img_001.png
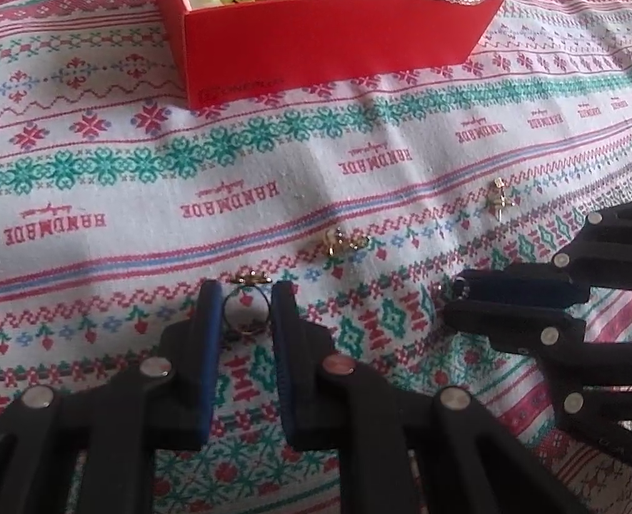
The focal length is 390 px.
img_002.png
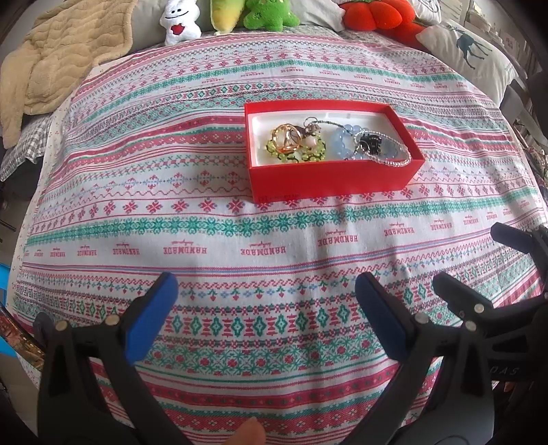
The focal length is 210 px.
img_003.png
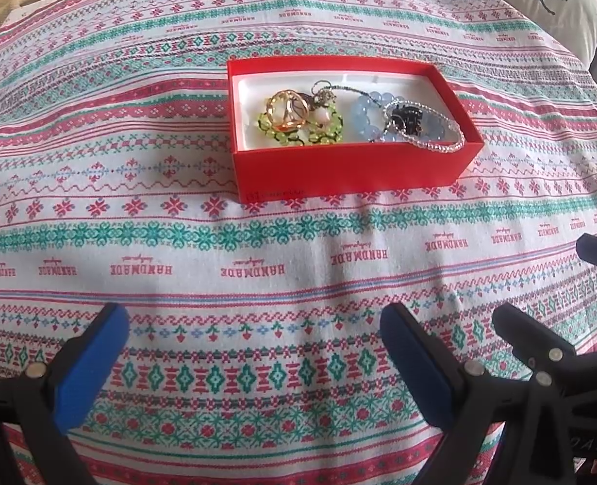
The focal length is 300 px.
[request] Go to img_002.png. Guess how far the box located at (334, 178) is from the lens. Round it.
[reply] That's 19cm.
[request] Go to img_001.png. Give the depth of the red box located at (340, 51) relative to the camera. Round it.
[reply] Approximately 16cm.
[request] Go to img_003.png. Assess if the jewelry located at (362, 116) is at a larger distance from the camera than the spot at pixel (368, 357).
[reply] Yes
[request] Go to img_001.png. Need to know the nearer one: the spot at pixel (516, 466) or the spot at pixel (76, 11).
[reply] It looks like the spot at pixel (516, 466) is nearer.
